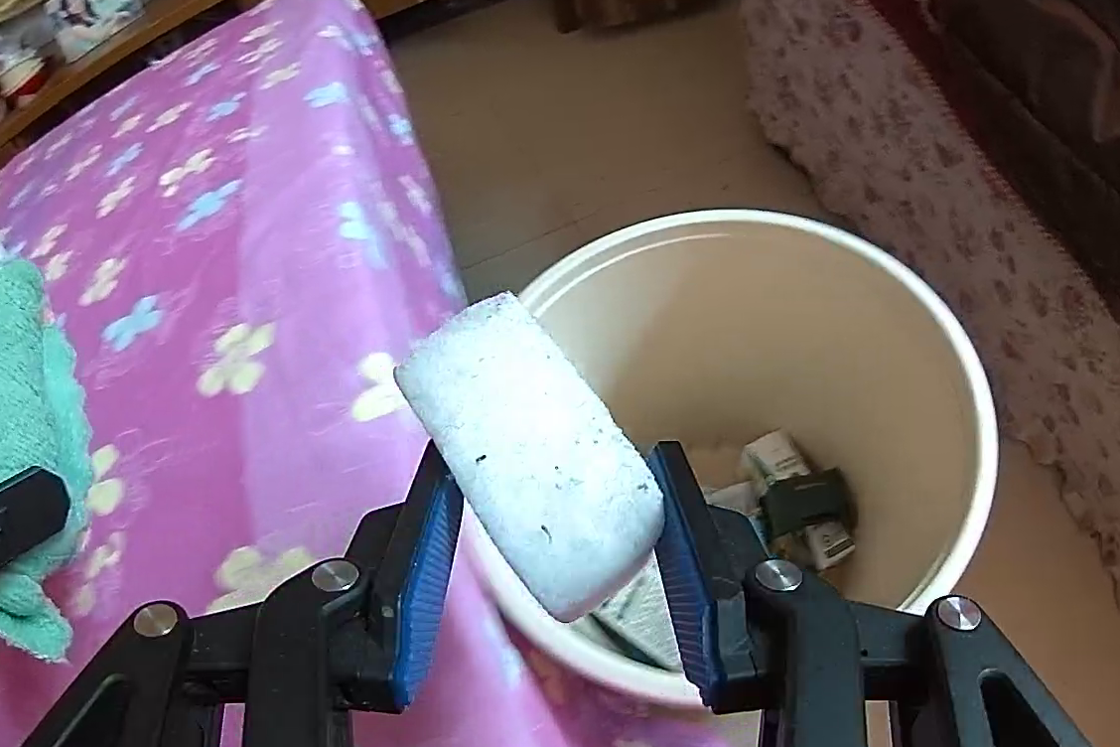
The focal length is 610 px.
Input: Which side of the image centre has room free of the green cloth @ (43, 431), right or left?
Output: right
Input: Would a person facing the camera need to reach to their left to get the green cloth @ (43, 431)?
Output: no
